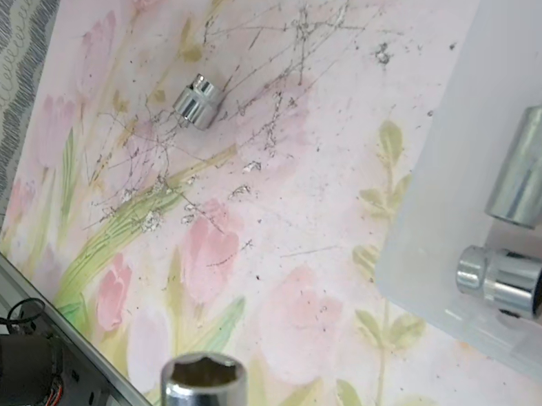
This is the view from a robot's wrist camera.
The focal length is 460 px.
Query: please estimate depth for the spot at pixel (173,14)
A: 149 cm
B: 80 cm
C: 43 cm
Result: C: 43 cm
Query: How far does the camera sit from the spot at pixel (2,67)?
A: 62 cm
B: 109 cm
C: 193 cm
Result: A: 62 cm
Query: What's nearer the camera in this picture, the spot at pixel (175,251) or the spot at pixel (467,246)?
A: the spot at pixel (175,251)
B: the spot at pixel (467,246)
Result: B: the spot at pixel (467,246)
Query: Give me the depth of the spot at pixel (258,4).
A: 36 cm
B: 67 cm
C: 11 cm
D: 20 cm
Result: A: 36 cm
Query: Give the depth of the spot at pixel (388,280) relative to the camera.
A: 12 cm
B: 52 cm
C: 6 cm
D: 25 cm
Result: D: 25 cm
Query: Need depth of the spot at pixel (467,231) from the camera.
A: 24 cm
B: 12 cm
C: 95 cm
D: 48 cm
Result: A: 24 cm
